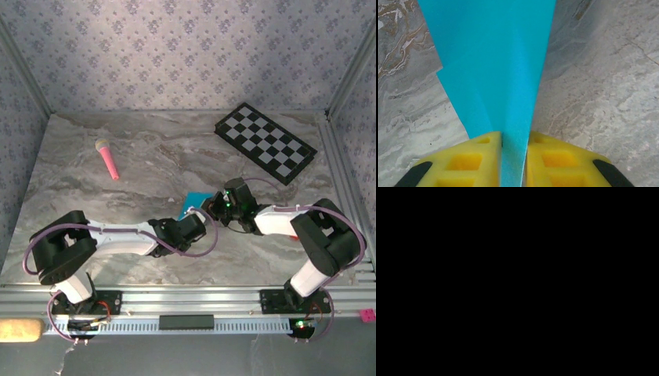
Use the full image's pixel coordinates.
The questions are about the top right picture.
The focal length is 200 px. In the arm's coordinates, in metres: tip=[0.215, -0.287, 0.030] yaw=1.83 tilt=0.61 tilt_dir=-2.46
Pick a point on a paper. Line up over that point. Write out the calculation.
Paper: at (495, 23)
Spot straight below the gripper: (510, 141)
Gap right in the image ≈ -0.009 m
Gap up in the image ≈ 0.060 m
Image right, in the arm's axes = (cos(yaw), sin(yaw)) = (cos(1.83), sin(1.83)) = (-0.256, 0.967)
Image up, in the arm's axes = (-sin(yaw), cos(yaw)) = (-0.967, -0.256)
Move = gap right * image right + gap up * image up = -0.009 * (-0.256, 0.967) + 0.060 * (-0.967, -0.256) = (-0.056, -0.024) m
Target = tip + move = (0.215, -0.287) + (-0.056, -0.024) = (0.159, -0.311) m
Distance to move = sqrt((-0.056)^2 + (-0.024)^2) = 0.061 m
Already lined up (within 0.02 m)? 0.061 >= 0.02, so no
